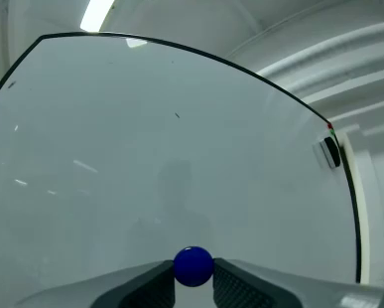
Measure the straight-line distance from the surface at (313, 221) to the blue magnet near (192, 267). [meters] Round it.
0.39 m

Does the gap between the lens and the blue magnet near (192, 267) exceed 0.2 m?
No

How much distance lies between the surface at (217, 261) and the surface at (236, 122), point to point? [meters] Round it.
0.29 m

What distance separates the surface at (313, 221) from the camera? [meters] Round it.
0.30 m

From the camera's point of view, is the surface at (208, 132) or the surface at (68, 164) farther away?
The surface at (208, 132)

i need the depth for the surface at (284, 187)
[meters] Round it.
0.30 m

